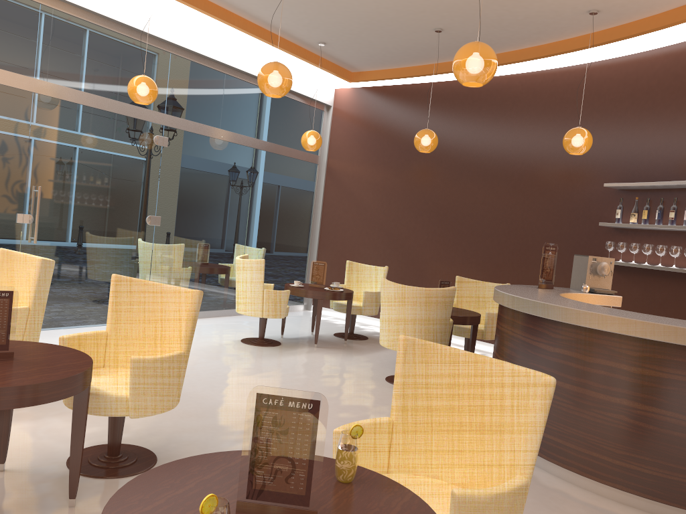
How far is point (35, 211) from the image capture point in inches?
246

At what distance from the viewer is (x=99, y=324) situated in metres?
7.01

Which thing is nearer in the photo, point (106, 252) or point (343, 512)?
point (343, 512)

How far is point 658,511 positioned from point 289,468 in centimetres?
285

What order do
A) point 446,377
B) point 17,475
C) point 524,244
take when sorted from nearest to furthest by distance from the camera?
1. point 446,377
2. point 17,475
3. point 524,244

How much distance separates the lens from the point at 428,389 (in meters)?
2.47

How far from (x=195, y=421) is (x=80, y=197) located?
3.63 meters

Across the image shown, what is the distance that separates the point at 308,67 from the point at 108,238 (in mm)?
4134

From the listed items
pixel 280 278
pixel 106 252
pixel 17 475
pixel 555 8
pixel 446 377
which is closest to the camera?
pixel 446 377

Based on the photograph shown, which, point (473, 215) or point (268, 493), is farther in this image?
point (473, 215)

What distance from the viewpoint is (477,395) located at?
2.38 m

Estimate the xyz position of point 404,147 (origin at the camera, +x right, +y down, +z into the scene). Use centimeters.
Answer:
(96, -170, 923)

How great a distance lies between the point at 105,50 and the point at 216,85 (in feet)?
5.49

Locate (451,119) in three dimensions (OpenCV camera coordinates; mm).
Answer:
(1591, -2025, 8737)

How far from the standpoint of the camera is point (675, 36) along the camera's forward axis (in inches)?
251

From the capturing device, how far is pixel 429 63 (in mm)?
8729

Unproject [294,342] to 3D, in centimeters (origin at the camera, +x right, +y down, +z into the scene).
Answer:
(-60, 105, 730)

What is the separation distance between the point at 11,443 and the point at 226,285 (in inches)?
206

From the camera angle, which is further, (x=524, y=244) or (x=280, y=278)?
(x=280, y=278)

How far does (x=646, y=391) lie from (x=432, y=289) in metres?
2.31

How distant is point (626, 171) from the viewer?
6.78m

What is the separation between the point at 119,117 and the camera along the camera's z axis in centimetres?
692

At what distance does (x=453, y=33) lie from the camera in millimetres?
7363
